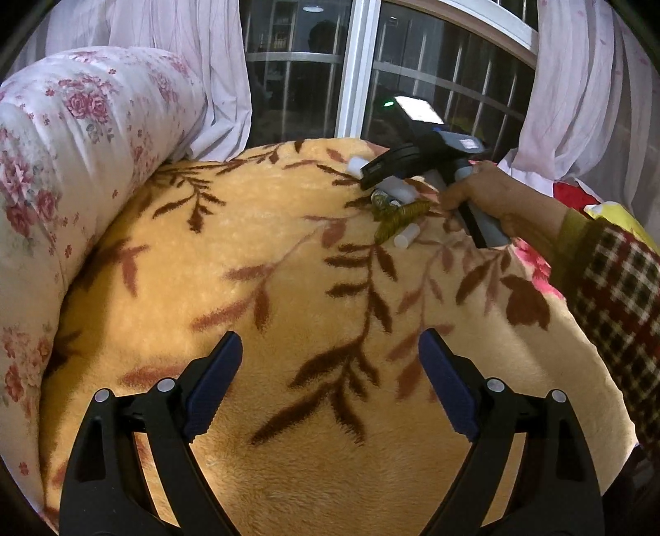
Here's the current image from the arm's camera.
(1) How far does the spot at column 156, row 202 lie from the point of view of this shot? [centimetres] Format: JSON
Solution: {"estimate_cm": 27.6}
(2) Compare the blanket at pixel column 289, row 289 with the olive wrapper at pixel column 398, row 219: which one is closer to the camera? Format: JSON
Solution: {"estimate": "blanket"}
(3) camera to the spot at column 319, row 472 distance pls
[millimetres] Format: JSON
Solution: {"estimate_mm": 107}
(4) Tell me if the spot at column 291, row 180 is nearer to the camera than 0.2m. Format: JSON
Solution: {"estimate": false}
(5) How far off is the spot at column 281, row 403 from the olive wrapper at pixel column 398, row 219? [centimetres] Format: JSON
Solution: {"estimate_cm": 23.7}
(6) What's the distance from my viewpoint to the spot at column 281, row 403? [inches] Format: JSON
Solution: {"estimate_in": 5.7}
